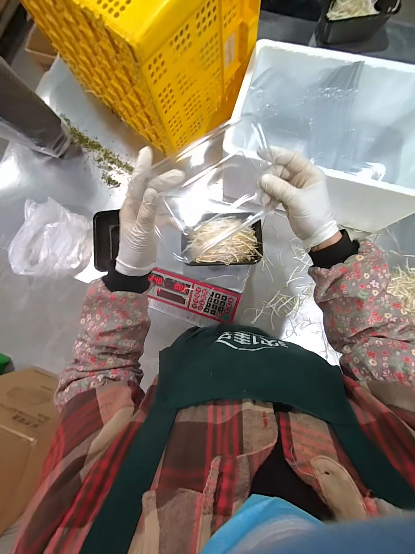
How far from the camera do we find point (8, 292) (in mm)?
1496

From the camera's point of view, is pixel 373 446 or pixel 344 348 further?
pixel 344 348

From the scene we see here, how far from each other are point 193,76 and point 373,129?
51.6cm

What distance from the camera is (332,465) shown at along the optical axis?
170 millimetres

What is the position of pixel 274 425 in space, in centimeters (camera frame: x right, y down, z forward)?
(7.2, 16.0, 23.0)

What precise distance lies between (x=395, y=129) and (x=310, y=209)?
2.104ft

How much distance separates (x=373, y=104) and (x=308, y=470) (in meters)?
0.800

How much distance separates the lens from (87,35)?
44.1cm

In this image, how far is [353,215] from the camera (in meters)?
0.561

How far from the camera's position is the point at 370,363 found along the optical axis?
0.282 metres

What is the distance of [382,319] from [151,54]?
0.586 m

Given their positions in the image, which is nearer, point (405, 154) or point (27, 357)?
point (405, 154)

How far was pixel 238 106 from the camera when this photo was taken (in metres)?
0.495

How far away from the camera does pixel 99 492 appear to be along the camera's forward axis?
0.603 ft

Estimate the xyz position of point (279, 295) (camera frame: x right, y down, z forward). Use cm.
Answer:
(20.9, 5.4, 62.3)

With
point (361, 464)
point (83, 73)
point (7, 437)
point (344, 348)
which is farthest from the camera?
point (7, 437)

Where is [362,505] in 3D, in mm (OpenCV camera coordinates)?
(108, 159, 148)

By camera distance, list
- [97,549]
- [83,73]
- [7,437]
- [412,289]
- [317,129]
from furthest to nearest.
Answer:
1. [7,437]
2. [83,73]
3. [412,289]
4. [317,129]
5. [97,549]

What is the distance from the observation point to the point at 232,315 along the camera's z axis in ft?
1.875

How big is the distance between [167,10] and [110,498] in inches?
25.94

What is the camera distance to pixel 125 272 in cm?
28.7

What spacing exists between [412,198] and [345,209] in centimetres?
14.2

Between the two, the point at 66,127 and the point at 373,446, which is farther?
the point at 66,127
